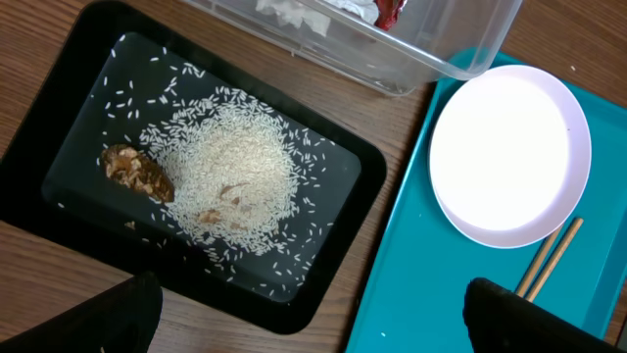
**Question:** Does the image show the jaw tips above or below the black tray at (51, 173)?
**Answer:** The jaw tips appear below the black tray at (51, 173) in the image.

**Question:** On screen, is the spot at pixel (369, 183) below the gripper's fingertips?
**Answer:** No.

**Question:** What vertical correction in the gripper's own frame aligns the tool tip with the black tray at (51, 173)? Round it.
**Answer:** You'd move 4 centimetres down.

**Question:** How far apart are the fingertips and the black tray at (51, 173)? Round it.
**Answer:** 29 centimetres away.

